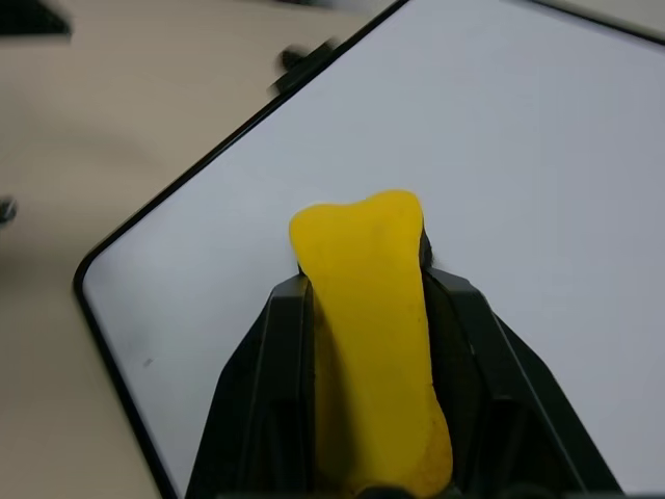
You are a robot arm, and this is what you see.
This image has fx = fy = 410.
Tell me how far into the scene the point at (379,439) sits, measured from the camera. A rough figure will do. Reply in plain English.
Somewhere near 76 mm.
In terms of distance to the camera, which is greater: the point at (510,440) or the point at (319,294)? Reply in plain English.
Probably the point at (319,294).
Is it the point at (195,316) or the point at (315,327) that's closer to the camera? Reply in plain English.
Looks like the point at (315,327).
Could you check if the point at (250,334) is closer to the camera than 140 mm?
yes
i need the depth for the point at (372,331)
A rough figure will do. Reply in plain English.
Depth: 87 mm.
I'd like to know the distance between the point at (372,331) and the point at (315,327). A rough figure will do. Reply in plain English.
Straight line: 13 mm.
